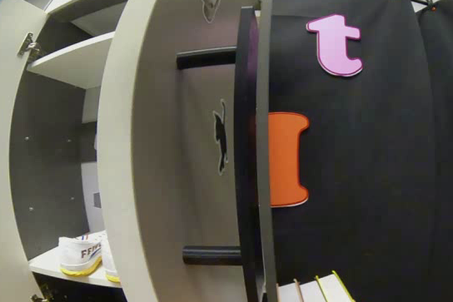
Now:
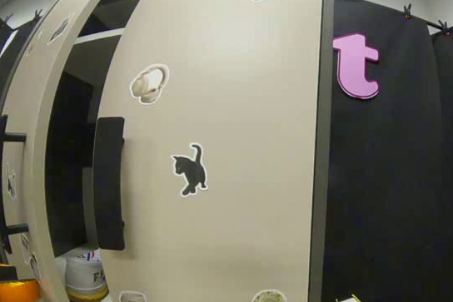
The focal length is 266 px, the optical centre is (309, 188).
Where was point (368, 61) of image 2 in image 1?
[349, 39]
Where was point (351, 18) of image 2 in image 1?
[331, 0]
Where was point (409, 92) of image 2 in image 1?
[395, 67]
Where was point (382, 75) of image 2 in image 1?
[365, 52]
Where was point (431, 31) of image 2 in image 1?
[417, 7]
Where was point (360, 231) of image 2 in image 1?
[350, 212]
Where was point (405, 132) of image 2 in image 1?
[392, 107]
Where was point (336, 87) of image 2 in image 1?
[314, 64]
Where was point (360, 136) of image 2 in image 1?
[344, 113]
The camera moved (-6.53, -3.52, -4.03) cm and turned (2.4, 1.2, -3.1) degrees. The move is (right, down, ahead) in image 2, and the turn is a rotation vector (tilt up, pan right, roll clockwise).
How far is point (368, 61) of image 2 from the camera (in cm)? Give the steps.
Match in image 1: (349, 39)
Lens distortion: too large to triangulate
Estimated depth: about 87.5 cm
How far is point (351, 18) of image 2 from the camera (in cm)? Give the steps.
Match in image 1: (331, 0)
Lens distortion: too large to triangulate
Estimated depth: about 87.0 cm
